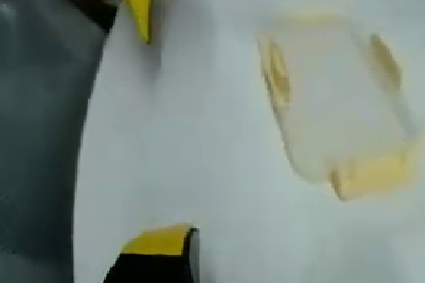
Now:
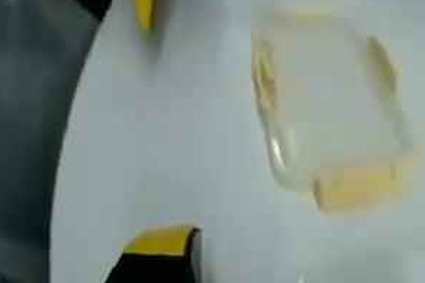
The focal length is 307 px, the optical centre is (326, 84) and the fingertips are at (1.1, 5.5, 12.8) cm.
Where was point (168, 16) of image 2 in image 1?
[165, 27]
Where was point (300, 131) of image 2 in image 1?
[313, 126]
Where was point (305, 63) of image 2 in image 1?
[311, 62]
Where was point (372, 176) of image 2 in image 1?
[385, 166]
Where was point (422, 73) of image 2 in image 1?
[423, 67]
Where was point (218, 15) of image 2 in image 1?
[218, 22]
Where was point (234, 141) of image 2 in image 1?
[250, 139]
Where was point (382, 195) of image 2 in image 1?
[394, 183]
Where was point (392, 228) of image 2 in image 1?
[406, 214]
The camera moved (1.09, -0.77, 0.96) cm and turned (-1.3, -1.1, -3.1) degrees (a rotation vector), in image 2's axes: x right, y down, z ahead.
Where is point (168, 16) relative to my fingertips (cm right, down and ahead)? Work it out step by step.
In image 1: (165, 27)
Lens distortion: too large to triangulate
Estimated depth ≈ 27.9 cm
Right of the camera ≈ -16.1 cm
Down from the camera ≈ -6.9 cm
Offset = (right, down, depth) - fingertips = (-16.1, -6.9, 27.9) - (1.1, 5.5, 12.8) = (-17.2, -12.4, 15.1) cm
Would the fingertips close on that exact spot? no
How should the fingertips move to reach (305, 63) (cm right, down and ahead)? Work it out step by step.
In image 1: (311, 62)
Lens distortion: small
Without the rotation = (311, 62) rotated by (1.3, 1.1, 3.1) degrees = (318, 54)
Parallax in x = 318 - 305 = 13 px
Pixels from centre = 318 - 326 = -8 px
Depth = (focal length * move right - pixels from centre * move ahead) / parallax = (307 * 1.09 - (-8) * 0.96) / 13 = (334.63 - (-7.68)) / 13 = 342.31 / 13 = 26.3 cm
Right of the camera = (x - centre x) * depth / focal length = (305 - 326) * 26.3 / 307 = -1.8 cm
Down from the camera = (y - centre y) * depth / focal length = (63 - 84) * 26.3 / 307 = -1.8 cm
Offset = (right, down, depth) - fingertips = (-1.8, -1.8, 26.3) - (1.1, 5.5, 12.8) = (-2.9, -7.3, 13.5) cm
Would the fingertips close on that exact spot? no
